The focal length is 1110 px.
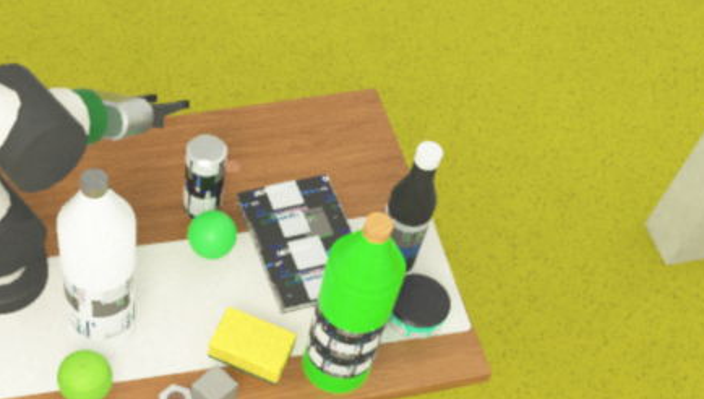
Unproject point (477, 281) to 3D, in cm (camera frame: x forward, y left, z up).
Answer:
(269.6, -29.8, -19.6)

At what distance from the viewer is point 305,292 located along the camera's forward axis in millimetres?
1482

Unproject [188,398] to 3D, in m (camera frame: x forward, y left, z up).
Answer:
(1.354, 0.200, -0.246)

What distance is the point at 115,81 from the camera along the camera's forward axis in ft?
9.512

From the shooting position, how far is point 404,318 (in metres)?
1.456

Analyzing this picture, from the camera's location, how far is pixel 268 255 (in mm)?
1508

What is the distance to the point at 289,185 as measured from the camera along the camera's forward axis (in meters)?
1.586

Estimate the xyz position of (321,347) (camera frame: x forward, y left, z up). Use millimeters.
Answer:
(1345, 36, -180)

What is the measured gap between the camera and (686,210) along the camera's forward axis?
8.856 ft

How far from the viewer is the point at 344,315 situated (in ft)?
4.158

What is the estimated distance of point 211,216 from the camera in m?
1.467

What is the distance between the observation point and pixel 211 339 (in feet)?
4.559

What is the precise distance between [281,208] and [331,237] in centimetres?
8.3
